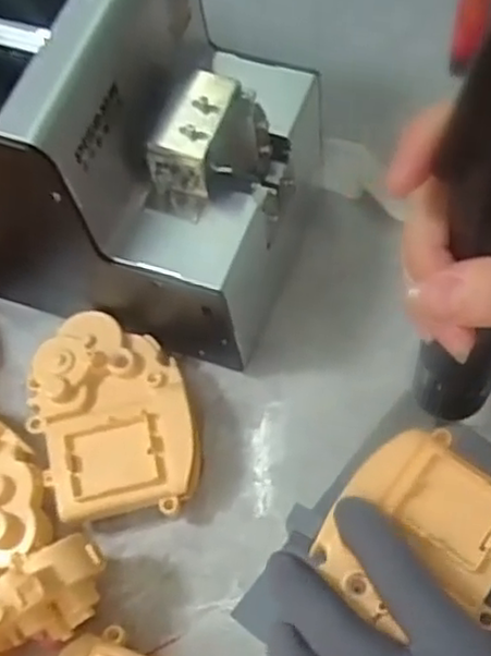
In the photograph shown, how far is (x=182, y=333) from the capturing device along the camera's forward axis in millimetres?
370

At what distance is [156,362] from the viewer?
363mm

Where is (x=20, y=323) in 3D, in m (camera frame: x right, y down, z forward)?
(-0.122, 0.001, 0.417)

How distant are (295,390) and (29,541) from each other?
147 mm

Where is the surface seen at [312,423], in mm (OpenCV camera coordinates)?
(34, 50, 368)

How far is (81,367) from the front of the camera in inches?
14.01

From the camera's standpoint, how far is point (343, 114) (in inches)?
17.56

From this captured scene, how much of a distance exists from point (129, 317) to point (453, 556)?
0.19 metres

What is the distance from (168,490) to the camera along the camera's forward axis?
0.33 metres

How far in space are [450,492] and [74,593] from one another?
0.16 metres

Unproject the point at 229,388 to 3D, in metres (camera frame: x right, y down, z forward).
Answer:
(-0.008, 0.034, 0.382)

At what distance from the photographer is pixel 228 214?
337 mm

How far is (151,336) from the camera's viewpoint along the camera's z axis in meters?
0.37

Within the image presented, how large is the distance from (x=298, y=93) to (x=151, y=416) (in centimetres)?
17.0

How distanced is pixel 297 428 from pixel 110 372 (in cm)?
9.6

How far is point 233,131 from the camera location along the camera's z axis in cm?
33.6

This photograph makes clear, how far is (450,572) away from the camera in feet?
0.88
